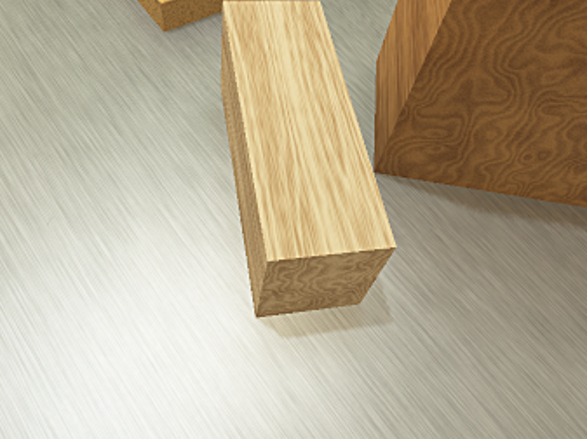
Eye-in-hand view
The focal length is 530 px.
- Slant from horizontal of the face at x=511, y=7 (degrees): 90
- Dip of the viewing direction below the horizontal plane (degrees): 59
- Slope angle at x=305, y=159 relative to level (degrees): 0
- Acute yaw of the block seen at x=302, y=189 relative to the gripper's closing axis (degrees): 80
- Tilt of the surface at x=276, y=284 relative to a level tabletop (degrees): 90
